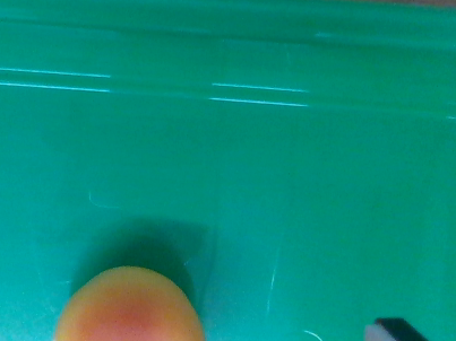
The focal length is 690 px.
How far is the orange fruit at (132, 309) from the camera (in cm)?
27.7
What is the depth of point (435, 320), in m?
0.313
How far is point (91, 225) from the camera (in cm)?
31.2
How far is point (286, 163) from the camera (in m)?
0.310
